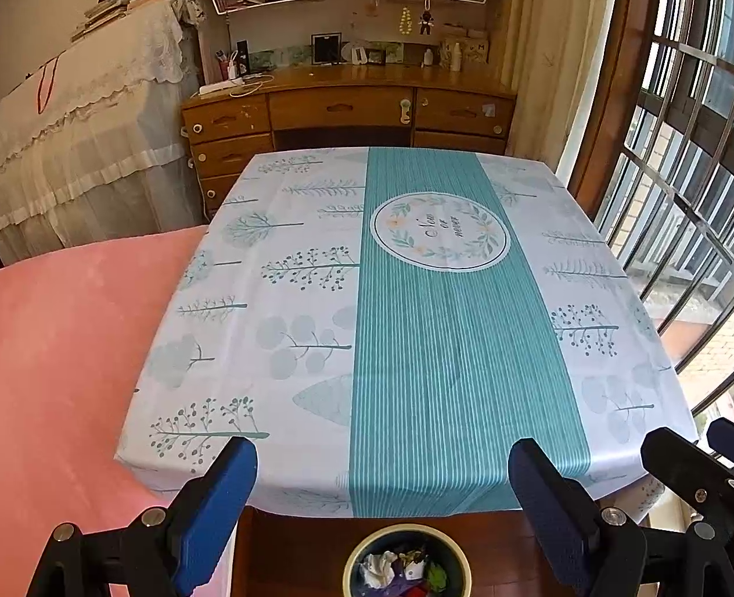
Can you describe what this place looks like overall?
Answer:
It's a room with a table in the middle, covered by a white cloth with a tree pattern and a teal striped band. A wooden desk holding small items stands against the back wall, with a pink surface on the left and a barred window on the right. A round bin with some things in it sits on the floor at the front.
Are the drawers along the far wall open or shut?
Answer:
They are shut.
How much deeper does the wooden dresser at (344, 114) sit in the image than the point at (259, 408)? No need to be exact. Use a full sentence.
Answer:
Relative to the camera, the wooden dresser at (344, 114) is deeper than the point at (259, 408) by 0.82 meters.
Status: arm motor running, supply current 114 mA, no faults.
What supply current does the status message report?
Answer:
114 mA
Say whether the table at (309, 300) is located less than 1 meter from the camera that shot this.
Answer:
yes
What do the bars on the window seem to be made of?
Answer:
Metal
